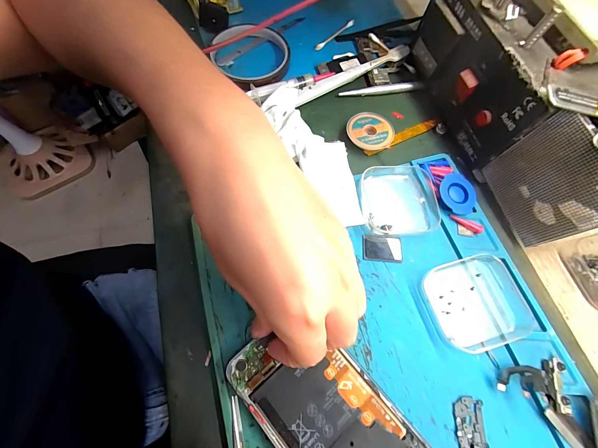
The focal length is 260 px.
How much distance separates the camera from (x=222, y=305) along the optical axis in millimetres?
196

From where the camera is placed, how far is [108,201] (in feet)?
3.339

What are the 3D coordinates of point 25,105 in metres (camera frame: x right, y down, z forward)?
(-1.051, -0.457, 1.008)

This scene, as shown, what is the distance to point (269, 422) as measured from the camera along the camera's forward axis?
165mm

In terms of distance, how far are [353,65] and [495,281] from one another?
0.827 ft

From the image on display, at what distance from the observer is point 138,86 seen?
0.435ft

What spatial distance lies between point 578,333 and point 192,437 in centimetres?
29.7

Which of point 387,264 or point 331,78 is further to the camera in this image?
point 331,78

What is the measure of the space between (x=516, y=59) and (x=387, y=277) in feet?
0.604

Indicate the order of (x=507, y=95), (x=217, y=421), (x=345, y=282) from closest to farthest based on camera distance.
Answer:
1. (x=345, y=282)
2. (x=217, y=421)
3. (x=507, y=95)

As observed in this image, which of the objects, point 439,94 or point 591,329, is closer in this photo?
point 591,329

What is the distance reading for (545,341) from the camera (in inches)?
7.72

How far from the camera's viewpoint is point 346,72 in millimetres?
280

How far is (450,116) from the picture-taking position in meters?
0.256

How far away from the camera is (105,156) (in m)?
1.053

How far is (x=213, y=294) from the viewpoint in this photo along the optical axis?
0.198m

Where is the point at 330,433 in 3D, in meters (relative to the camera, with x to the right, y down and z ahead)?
(0.020, 0.132, 0.165)

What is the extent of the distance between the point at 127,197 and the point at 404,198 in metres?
1.115

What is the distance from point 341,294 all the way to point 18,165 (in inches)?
54.54

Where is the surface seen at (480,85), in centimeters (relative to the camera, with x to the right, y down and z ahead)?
(15.0, -11.4, 21.7)

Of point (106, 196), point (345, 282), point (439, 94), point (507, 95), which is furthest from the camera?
point (106, 196)

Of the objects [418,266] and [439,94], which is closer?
[418,266]
